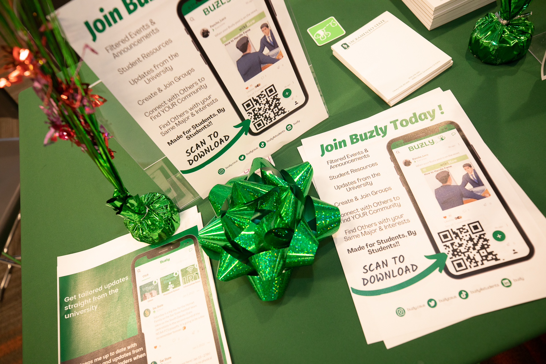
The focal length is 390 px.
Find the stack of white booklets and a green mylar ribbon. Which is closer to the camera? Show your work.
Stack of white booklets: pixel (390, 57), depth ≈ 58.8 cm
Green mylar ribbon: pixel (266, 226), depth ≈ 42.1 cm
Compare the depths: 42.1 < 58.8
Closer to the camera: green mylar ribbon
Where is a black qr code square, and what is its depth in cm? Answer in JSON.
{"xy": [467, 246], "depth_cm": 45.6}
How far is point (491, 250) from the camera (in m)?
0.448
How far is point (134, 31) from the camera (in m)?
0.397
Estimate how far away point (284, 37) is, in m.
0.490
